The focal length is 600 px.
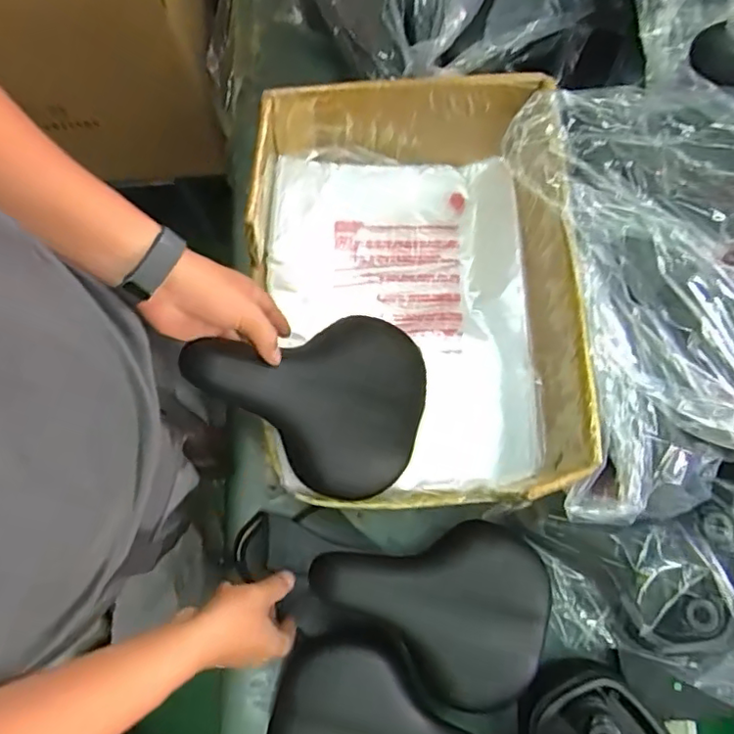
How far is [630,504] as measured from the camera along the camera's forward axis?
0.538 metres

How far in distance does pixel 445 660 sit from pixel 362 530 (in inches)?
6.80

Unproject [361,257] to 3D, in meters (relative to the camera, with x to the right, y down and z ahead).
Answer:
(-0.007, -0.135, 0.745)

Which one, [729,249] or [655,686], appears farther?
[655,686]

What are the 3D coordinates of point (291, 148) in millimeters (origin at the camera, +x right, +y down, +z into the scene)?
(-85, -245, 675)

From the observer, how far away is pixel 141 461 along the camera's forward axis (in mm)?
432

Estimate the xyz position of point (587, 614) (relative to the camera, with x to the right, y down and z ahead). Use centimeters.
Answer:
(24.4, 27.4, 66.7)

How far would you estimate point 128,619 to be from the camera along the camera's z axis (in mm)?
612

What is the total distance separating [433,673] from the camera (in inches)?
24.33

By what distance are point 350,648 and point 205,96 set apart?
80.3 centimetres

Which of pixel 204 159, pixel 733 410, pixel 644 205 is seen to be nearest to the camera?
pixel 733 410

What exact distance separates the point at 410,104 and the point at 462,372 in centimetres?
30.1

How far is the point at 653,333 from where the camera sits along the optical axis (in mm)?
532

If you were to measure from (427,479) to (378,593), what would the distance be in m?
0.135

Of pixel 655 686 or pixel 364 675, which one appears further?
pixel 655 686

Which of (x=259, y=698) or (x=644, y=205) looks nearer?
(x=644, y=205)

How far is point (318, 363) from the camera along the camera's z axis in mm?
583

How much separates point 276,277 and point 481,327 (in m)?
0.253

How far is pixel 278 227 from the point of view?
2.374ft

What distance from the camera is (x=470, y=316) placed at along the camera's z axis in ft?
2.368

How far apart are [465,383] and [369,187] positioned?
26.8cm

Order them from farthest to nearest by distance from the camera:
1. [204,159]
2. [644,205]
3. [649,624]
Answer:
1. [204,159]
2. [649,624]
3. [644,205]

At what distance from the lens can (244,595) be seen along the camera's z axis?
0.560m
